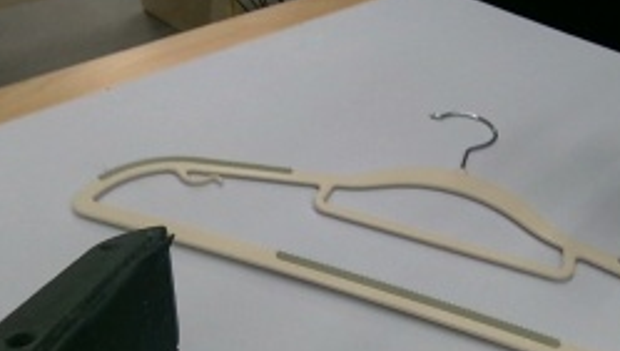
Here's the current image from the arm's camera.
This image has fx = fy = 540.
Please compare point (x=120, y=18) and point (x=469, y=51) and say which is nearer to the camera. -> point (x=469, y=51)
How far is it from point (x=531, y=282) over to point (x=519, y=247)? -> about 2.7 centimetres
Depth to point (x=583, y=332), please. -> about 25.3 centimetres
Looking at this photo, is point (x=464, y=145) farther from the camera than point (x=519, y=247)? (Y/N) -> Y
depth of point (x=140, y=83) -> about 45.1 centimetres
